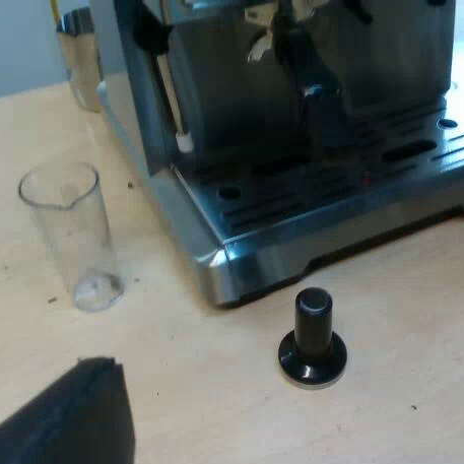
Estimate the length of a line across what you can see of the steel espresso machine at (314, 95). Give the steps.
Real span ≈ 32.0 cm
Edges: (133, 164), (452, 43)
Apparent span = √((452 − 133)² + (164 − 43)²) = 341 px
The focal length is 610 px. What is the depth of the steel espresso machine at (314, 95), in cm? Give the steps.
Distance = focal length × real span / apparent span = 610 × 32.0 / 341 = 57.2 cm
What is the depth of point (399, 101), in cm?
60.0
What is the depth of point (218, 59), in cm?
47.9
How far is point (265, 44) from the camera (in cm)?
44.6
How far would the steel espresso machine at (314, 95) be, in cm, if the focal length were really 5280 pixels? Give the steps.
Distance = focal length × real span / apparent span = 5280 × 32.0 / 341 = 495.5 cm
